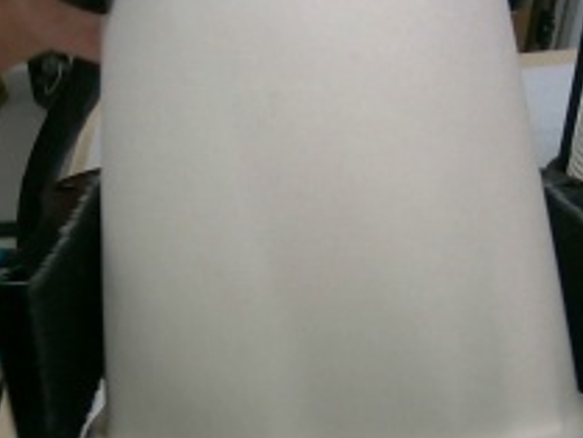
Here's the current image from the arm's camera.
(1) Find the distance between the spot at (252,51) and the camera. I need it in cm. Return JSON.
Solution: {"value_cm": 7.7}
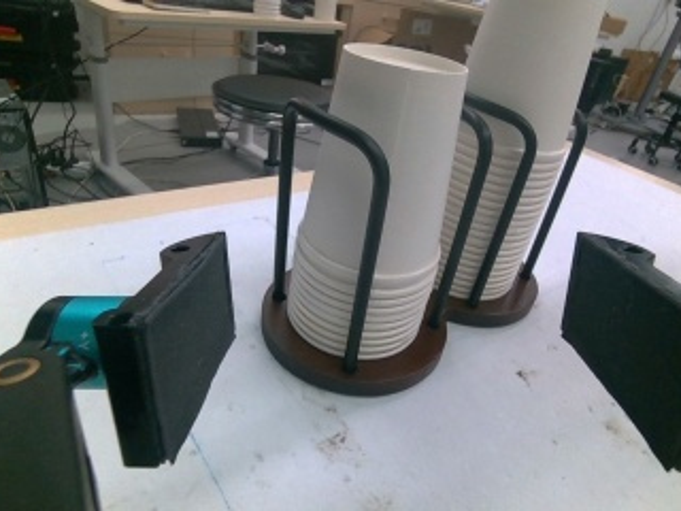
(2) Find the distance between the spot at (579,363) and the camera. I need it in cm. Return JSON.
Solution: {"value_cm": 27.7}
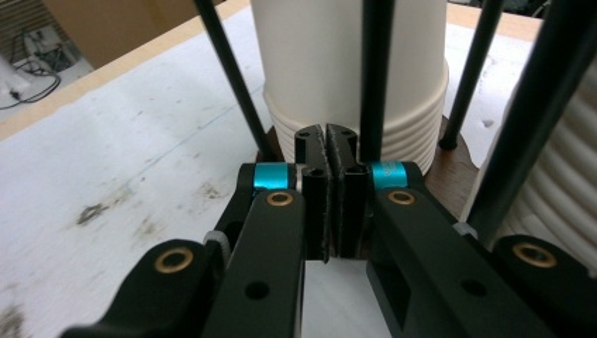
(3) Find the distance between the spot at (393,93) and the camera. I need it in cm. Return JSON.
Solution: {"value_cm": 9.2}
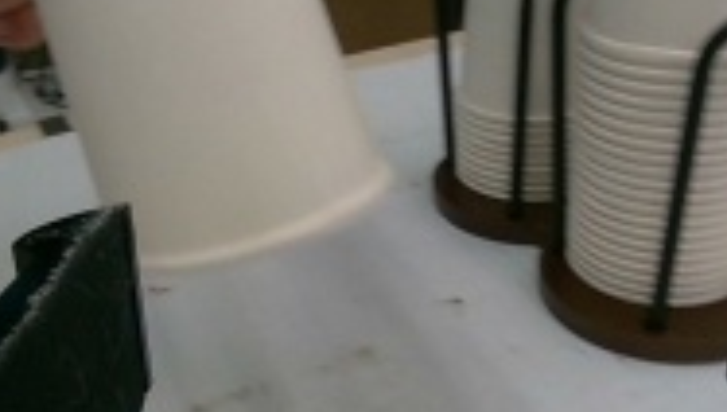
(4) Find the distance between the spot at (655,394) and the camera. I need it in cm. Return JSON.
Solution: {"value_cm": 29.9}
